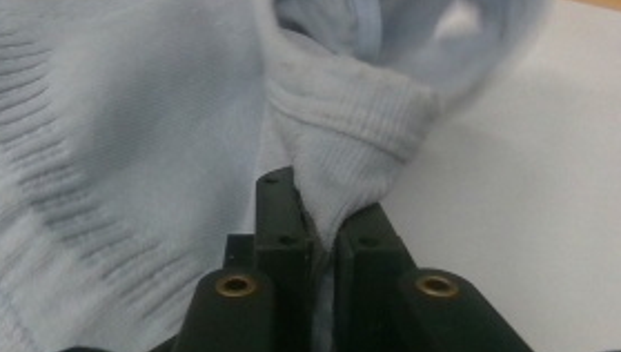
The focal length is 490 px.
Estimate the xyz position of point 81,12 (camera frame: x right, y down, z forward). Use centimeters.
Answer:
(-9.3, -6.7, 18.9)

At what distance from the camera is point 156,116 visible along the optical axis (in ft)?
0.561

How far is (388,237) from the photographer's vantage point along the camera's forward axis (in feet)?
0.285

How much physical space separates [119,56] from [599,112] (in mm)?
259

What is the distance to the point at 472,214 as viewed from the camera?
0.246m

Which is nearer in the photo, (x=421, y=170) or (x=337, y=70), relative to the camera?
(x=337, y=70)

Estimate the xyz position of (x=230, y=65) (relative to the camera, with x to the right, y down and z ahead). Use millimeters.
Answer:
(-31, -43, 187)

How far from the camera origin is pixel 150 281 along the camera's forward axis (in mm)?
142

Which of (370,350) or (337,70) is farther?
(337,70)

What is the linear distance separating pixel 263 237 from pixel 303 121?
3.8cm

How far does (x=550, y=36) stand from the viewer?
32.9 cm

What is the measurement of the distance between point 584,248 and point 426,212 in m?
0.071

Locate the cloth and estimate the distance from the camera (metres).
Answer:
(43,141), 0.154 metres

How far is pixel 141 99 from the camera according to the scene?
16.9cm

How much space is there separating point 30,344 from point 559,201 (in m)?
0.238

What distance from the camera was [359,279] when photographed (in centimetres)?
8.2

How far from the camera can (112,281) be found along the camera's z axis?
0.449 ft

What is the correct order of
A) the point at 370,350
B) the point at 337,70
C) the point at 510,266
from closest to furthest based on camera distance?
the point at 370,350
the point at 337,70
the point at 510,266
